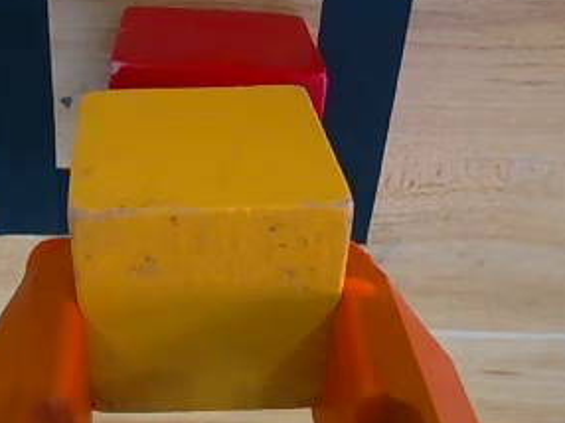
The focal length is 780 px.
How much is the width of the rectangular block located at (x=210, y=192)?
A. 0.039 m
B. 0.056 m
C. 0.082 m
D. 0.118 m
A. 0.039 m
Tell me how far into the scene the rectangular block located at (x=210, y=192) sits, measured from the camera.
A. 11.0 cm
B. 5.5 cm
A. 11.0 cm
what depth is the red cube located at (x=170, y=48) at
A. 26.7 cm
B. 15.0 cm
B. 15.0 cm
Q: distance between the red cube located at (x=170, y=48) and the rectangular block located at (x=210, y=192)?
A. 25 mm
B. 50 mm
B. 50 mm
